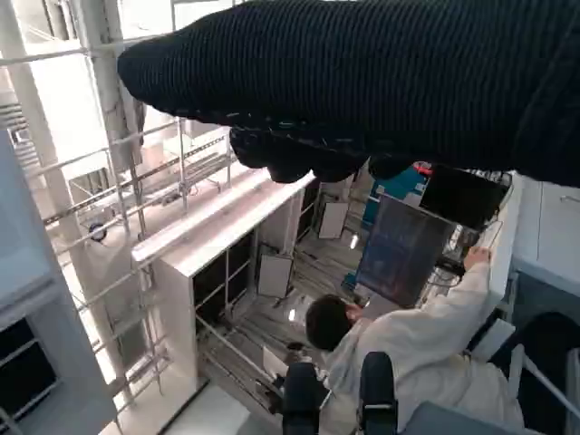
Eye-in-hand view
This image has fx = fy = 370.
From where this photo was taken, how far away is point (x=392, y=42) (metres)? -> 0.064 m
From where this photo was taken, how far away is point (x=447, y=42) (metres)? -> 0.061 m
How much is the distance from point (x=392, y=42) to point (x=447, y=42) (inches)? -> 0.4 in
